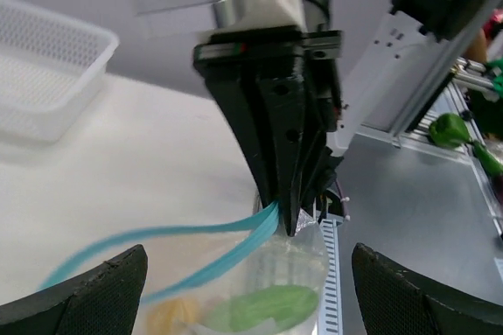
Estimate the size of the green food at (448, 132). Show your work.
Actual size: about 9.0 cm
Edge pixels: (440, 115), (455, 147)
Apparent size = sqrt((455 - 440)^2 + (147 - 115)^2) = 35 px
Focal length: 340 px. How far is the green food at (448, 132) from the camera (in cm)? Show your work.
Distance = focal length * actual size / apparent size = 340 * 9.0 / 35 = 87.4 cm
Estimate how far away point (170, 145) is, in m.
0.651
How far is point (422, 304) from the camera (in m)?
0.090
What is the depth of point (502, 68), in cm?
117.5
